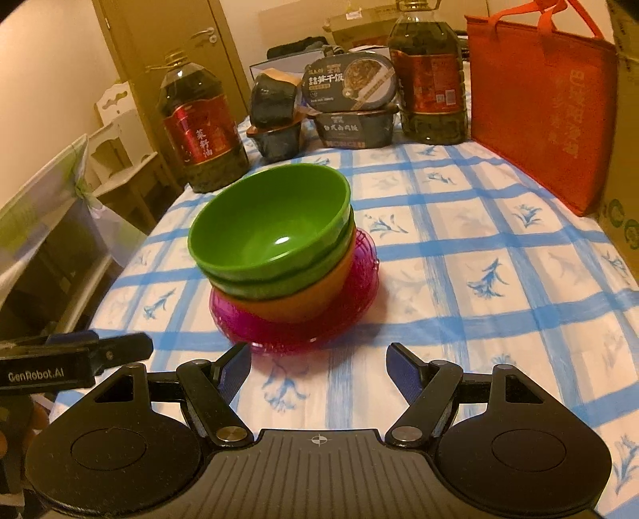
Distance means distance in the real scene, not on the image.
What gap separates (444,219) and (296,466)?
405 mm

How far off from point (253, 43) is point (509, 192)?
70.84 inches

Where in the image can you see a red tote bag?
(547,100)

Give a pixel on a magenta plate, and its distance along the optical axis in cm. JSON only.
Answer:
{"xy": [296, 331], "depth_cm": 27.6}

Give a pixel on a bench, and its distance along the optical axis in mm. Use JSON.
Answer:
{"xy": [126, 174], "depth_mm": 1366}

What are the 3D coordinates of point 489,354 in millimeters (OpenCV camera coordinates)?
(163, 74, 244)

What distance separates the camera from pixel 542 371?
21.3 centimetres

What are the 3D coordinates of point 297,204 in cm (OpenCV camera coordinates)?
(-2.2, -7.7, 31.2)

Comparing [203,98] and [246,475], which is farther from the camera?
[203,98]

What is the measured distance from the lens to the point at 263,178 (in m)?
0.307

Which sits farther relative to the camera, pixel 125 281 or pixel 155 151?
pixel 155 151

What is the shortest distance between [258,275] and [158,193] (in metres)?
2.110

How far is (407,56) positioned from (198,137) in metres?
0.468

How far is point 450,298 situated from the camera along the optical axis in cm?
30.1

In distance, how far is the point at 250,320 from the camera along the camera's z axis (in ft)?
0.967

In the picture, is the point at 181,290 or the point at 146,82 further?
the point at 146,82

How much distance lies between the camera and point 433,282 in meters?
0.321

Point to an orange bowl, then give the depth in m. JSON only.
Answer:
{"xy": [304, 296], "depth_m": 0.244}

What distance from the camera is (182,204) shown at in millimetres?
635

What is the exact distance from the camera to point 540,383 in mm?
207

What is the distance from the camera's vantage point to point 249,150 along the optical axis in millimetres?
771
